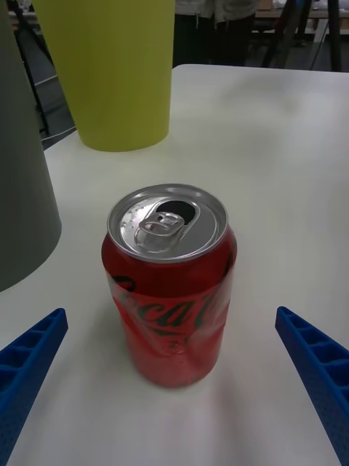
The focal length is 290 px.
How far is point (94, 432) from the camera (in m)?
0.175
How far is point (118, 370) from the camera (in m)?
0.203
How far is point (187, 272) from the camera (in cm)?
11.6
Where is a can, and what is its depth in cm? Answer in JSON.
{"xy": [169, 269], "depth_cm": 11.4}
